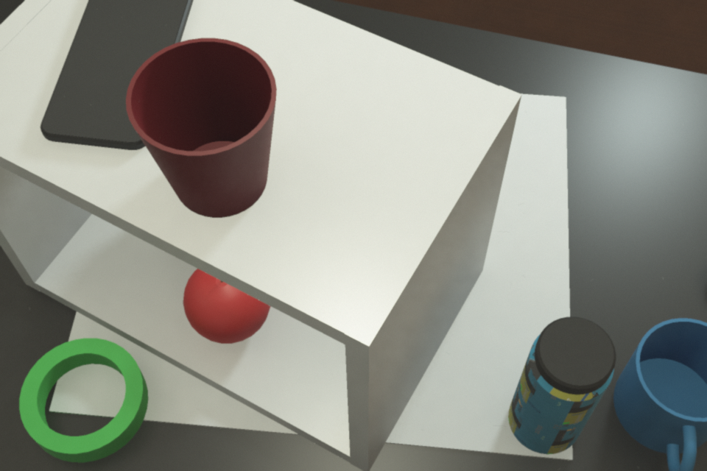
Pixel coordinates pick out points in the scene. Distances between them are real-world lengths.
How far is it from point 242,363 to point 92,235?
0.661 ft

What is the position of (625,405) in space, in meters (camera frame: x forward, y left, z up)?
(0.805, -0.231, -0.145)

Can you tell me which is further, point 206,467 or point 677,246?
point 677,246

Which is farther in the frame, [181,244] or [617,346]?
[617,346]

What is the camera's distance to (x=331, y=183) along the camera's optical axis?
2.105 ft

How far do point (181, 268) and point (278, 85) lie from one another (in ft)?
0.880

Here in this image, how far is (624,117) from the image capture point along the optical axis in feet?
3.273

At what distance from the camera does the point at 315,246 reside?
61.7 cm

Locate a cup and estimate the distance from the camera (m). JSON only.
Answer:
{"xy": [205, 116], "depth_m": 0.636}

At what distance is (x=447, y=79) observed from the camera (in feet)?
2.254

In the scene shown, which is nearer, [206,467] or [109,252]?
[206,467]

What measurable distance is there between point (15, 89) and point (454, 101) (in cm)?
31.6

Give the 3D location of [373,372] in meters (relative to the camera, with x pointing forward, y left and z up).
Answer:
(0.627, -0.013, -0.090)

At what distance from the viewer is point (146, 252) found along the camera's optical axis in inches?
35.35

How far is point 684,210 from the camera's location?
3.077 ft

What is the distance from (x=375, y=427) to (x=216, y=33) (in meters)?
0.323

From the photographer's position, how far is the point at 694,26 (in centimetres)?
128.9

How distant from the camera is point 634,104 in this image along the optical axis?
1006 mm

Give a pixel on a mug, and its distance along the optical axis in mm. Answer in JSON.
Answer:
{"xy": [672, 385], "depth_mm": 840}
